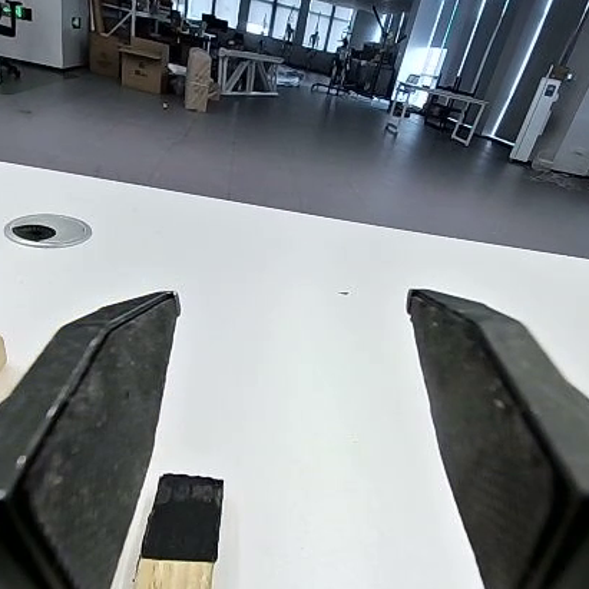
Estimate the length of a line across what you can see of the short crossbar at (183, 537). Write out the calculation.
Real span ≈ 2.5 cm
Edge pixels: (147, 530), (219, 544)
Apparent span = sqrt((219 - 147)^2 + (544 - 530)^2) = 73 px
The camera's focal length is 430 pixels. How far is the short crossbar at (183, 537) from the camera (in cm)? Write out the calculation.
Depth = focal length * real span / apparent span = 430 * 2.5 / 73 = 14.7 cm
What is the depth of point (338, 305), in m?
0.326
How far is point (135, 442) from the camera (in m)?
0.078
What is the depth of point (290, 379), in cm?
24.5
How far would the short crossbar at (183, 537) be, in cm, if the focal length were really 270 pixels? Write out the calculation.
Depth = focal length * real span / apparent span = 270 * 2.5 / 73 = 9.2 cm
